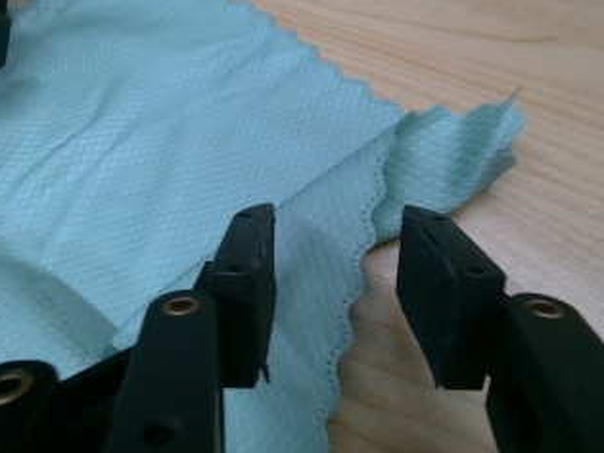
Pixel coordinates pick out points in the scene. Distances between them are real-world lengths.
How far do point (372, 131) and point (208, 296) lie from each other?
9.6 cm

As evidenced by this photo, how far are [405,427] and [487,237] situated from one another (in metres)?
0.059

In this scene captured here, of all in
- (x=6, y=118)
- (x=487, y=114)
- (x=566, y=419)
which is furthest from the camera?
(x=6, y=118)

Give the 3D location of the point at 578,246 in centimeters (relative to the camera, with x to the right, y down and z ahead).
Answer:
(8.0, 0.6, 12.0)

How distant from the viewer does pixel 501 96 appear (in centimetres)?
14.4

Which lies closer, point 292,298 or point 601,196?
point 292,298

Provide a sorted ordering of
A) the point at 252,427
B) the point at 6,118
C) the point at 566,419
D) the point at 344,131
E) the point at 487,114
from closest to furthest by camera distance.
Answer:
the point at 566,419 < the point at 252,427 < the point at 487,114 < the point at 344,131 < the point at 6,118

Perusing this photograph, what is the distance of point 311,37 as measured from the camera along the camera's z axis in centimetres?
16.8

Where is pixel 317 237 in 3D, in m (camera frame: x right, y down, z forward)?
(0.004, 0.003, 0.109)

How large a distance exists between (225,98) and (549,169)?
11.6 centimetres

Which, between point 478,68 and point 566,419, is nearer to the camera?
point 566,419

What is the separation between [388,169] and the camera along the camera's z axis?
0.402 ft

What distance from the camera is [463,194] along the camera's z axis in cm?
11.3

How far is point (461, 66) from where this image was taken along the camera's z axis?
0.151 metres

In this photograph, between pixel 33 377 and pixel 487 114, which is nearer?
pixel 33 377

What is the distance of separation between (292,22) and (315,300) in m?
0.125

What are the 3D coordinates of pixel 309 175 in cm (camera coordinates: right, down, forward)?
(0.3, -1.7, 14.2)

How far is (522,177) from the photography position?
131 mm

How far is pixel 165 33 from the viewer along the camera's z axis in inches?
7.12

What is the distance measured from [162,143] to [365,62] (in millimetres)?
83

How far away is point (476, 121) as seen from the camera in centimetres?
11.6

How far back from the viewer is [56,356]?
0.105 m

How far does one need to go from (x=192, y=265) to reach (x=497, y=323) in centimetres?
8.3
